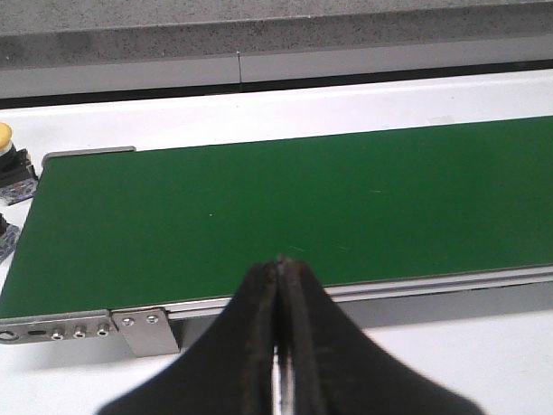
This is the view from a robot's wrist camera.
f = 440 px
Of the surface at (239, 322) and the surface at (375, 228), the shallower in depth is the surface at (239, 322).
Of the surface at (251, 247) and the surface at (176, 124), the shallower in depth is the surface at (251, 247).
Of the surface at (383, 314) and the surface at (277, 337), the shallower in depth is the surface at (277, 337).
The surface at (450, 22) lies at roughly 19.4 inches from the camera.
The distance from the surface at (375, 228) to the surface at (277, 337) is 9.3 inches.
